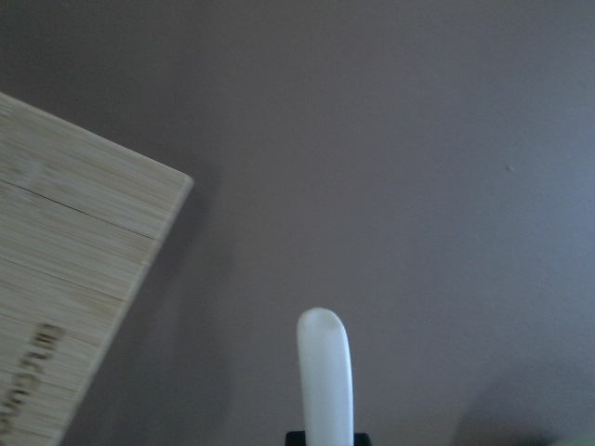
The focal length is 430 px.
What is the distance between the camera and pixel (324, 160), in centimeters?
28
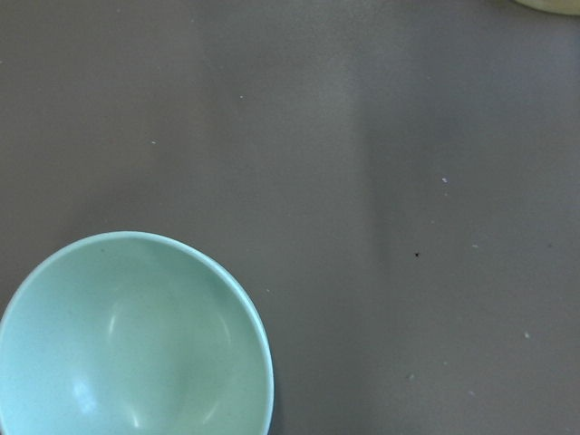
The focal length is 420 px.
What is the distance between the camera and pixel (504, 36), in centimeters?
23
